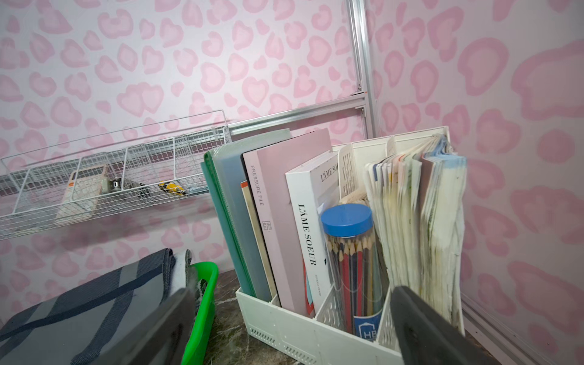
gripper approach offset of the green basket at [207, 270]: 27.0 centimeters
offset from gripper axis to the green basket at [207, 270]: left 18.9 centimeters, then down 28.6 centimeters
